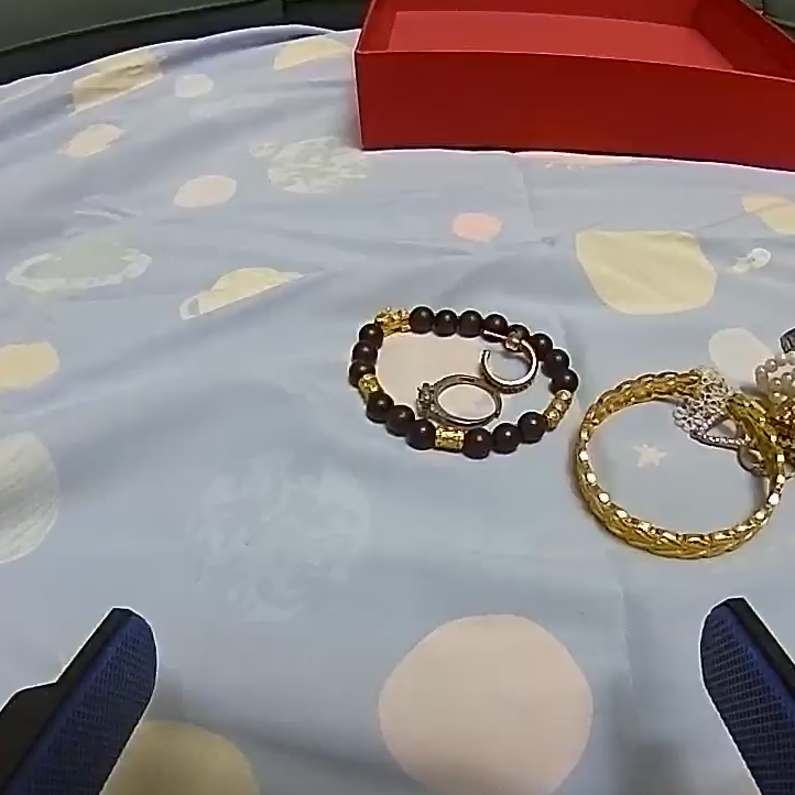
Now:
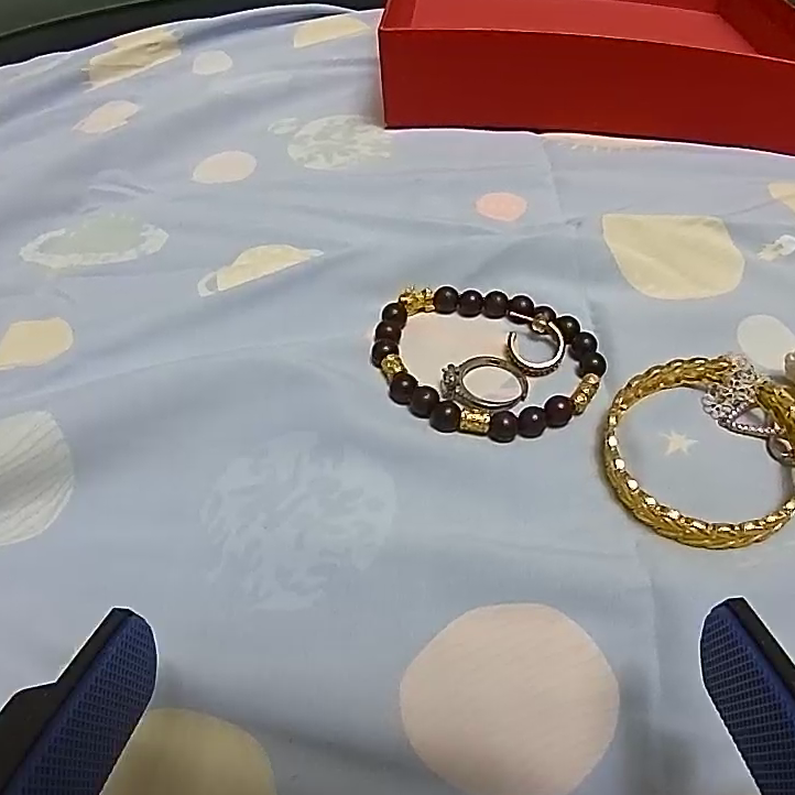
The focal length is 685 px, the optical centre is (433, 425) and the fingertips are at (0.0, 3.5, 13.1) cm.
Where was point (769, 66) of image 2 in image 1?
[742, 81]
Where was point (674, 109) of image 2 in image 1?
[648, 125]
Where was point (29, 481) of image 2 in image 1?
[17, 502]
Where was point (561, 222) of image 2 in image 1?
[535, 241]
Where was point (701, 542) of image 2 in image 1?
[673, 552]
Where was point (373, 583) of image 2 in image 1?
[353, 594]
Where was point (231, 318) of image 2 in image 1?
[213, 340]
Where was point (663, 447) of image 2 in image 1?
[635, 460]
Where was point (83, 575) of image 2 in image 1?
[73, 587]
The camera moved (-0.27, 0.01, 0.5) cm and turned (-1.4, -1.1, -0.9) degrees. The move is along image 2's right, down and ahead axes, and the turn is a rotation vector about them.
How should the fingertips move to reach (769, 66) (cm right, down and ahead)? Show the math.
Match in image 1: (742, 81)
Lens distortion: too large to triangulate
Depth by eye: about 24.2 cm
Right of the camera: about 14.6 cm
Down from the camera: about -15.6 cm
Offset = (right, down, depth) - fingertips = (14.6, -15.6, 24.2) - (0.0, 3.5, 13.1) = (14.6, -19.1, 11.1) cm
Between the fingers? no
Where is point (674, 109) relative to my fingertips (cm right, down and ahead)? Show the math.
Match in image 1: (648, 125)
Lens distortion: too large to triangulate
Depth by eye: about 26.6 cm
Right of the camera: about 10.6 cm
Down from the camera: about -14.0 cm
Offset = (right, down, depth) - fingertips = (10.6, -14.0, 26.6) - (0.0, 3.5, 13.1) = (10.6, -17.5, 13.5) cm
Between the fingers? no
